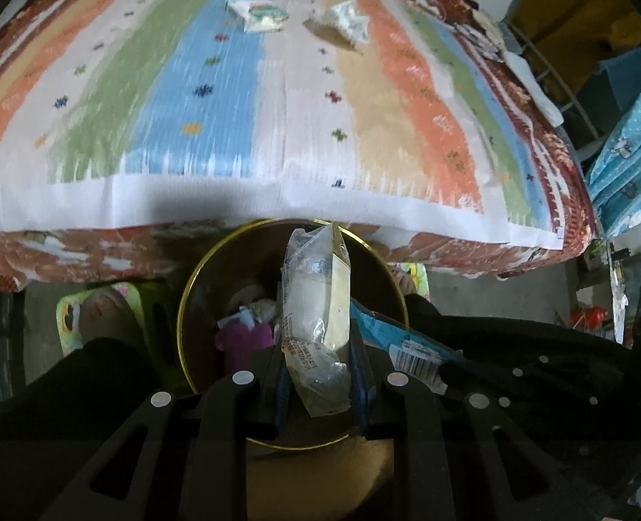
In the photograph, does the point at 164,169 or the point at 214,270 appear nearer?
the point at 164,169

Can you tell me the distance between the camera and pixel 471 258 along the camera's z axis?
0.435m

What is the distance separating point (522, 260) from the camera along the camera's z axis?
1.657ft

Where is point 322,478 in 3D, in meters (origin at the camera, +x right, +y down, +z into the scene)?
(0.003, 0.242, 0.228)

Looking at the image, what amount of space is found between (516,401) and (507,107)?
773mm

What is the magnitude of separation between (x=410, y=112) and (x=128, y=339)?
55.4 cm

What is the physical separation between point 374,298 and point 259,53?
35.3 centimetres

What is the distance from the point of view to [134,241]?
0.248m

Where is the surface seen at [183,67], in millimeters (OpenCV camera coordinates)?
(-156, -221, 222)

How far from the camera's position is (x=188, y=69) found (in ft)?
0.733

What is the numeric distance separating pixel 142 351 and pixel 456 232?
1.739ft

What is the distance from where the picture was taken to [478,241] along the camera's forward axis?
34.3 centimetres

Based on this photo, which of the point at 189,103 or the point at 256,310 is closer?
the point at 189,103

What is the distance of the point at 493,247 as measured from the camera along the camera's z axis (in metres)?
0.404

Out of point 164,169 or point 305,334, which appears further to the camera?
point 164,169

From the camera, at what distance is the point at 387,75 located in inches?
13.32

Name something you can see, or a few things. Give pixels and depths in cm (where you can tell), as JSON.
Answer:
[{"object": "crumpled white paper", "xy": [346, 21]}, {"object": "striped bedspread", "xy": [227, 126], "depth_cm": 22.0}]

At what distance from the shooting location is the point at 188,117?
8.27 inches
